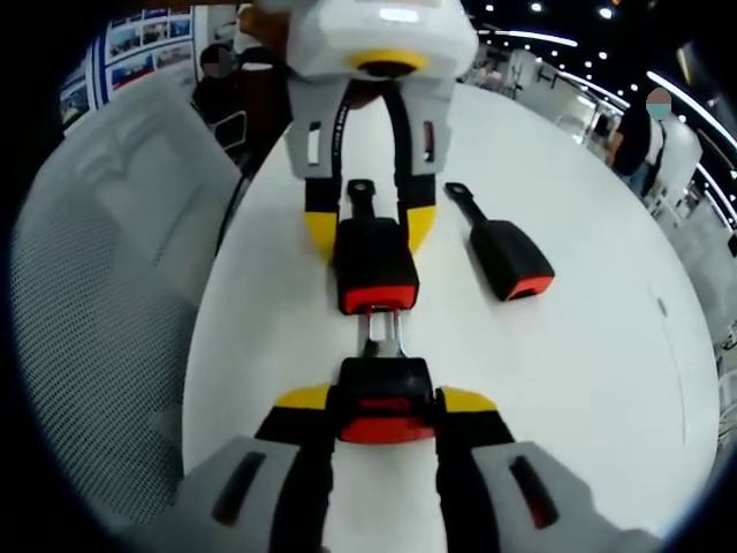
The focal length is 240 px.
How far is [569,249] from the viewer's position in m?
0.220

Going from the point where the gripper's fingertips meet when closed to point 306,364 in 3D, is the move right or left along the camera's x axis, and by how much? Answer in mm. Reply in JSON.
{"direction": "left", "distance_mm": 46}

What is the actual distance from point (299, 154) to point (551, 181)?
1.375 ft

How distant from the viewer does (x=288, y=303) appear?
0.532 feet

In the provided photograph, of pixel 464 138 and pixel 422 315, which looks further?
pixel 464 138

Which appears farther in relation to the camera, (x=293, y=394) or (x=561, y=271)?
(x=561, y=271)

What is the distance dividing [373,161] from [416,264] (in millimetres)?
170

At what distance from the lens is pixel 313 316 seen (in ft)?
0.519

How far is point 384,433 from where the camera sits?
103mm

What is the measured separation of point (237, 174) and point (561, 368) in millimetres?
389

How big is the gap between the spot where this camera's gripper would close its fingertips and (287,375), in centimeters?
5.9

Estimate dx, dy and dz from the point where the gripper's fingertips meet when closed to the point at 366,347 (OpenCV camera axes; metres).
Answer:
(-0.009, -0.023, 0.015)

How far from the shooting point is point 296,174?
0.131 metres

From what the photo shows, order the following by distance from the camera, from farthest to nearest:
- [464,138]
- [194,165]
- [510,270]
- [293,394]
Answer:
[464,138] > [194,165] > [510,270] > [293,394]

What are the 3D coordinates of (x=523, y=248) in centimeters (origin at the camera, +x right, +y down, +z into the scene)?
(11.7, -2.7, 16.7)

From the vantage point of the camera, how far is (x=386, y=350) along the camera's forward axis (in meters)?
0.139

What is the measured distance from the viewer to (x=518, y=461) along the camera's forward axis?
4.6 centimetres

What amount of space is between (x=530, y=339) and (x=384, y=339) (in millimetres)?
112

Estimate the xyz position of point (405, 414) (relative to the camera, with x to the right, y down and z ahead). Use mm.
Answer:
(14, 63, 104)

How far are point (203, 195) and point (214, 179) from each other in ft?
0.082

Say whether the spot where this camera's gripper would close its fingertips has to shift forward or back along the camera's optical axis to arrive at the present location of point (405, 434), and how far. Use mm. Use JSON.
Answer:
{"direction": "back", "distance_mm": 22}

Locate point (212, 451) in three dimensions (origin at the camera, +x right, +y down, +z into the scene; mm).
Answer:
(-101, 104, 97)

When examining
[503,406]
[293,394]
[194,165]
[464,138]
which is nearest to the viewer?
[293,394]

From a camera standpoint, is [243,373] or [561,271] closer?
[243,373]

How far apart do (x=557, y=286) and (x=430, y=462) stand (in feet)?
0.627

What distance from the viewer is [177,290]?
6.42 inches

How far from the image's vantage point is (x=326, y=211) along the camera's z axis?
14.7 centimetres
